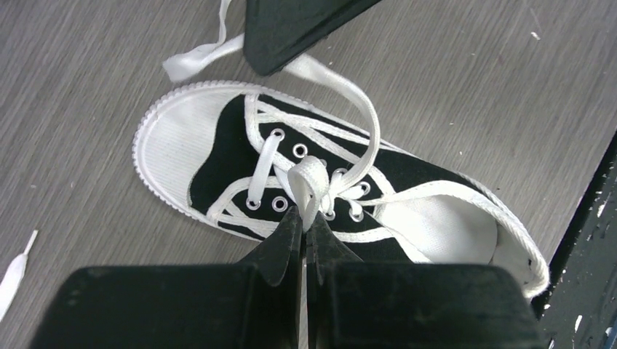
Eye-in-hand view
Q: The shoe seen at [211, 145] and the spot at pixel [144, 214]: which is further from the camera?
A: the spot at pixel [144, 214]
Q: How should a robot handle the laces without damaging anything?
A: Pinch each lace gently near its loose end and pull slowly so it doesn't snag.
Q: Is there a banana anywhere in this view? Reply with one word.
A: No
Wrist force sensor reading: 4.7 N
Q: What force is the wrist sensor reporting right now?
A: 4.7 N
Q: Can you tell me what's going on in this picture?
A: Black gripper parts are positioned over a black and white lace-up sneaker lying on a grey wood-grain surface, with its white laces looped around them.
